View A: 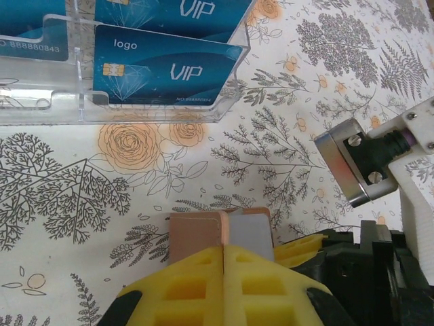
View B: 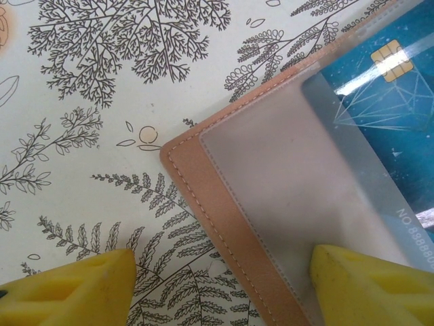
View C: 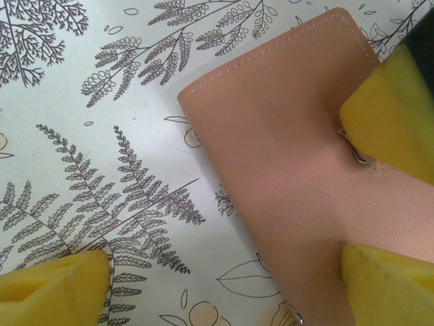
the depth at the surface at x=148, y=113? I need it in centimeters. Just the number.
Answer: 10.3
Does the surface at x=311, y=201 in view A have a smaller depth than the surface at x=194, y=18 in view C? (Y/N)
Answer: N
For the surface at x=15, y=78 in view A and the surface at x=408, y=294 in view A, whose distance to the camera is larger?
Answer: surface at x=15, y=78 in view A
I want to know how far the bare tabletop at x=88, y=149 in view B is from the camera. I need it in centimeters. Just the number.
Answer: 10.7
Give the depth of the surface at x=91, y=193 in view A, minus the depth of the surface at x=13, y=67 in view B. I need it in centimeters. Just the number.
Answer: 4.2
